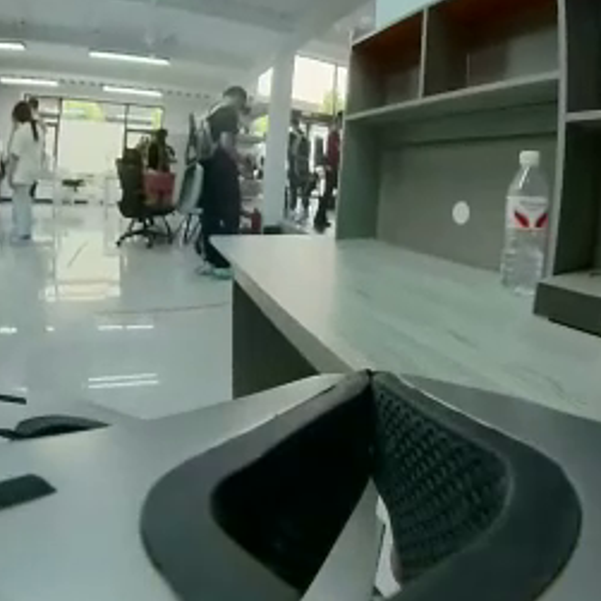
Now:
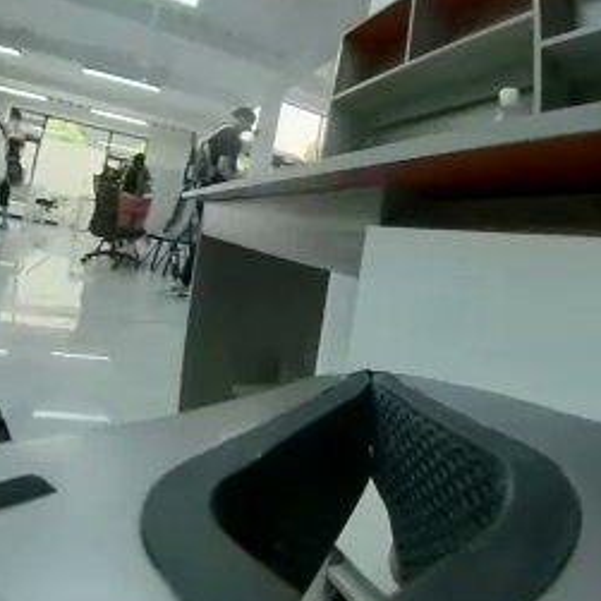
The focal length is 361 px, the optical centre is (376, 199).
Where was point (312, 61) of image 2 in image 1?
[324, 14]
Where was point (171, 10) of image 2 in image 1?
out of view
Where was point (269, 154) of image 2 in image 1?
[286, 110]
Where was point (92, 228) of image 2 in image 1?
[121, 208]
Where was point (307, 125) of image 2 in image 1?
[325, 75]
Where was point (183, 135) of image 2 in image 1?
[198, 99]
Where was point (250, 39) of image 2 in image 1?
[254, 3]
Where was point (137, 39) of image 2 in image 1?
[140, 17]
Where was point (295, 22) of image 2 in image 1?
out of view
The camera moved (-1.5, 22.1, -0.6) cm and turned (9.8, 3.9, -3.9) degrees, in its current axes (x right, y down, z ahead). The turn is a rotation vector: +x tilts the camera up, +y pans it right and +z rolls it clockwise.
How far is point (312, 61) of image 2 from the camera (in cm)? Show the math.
Same point in image 1: (324, 14)
Lens distortion: too large to triangulate
Depth: about 405.5 cm
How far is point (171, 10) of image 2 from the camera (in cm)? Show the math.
Same point in image 1: out of view, so can't triangulate
Depth: about 334.2 cm
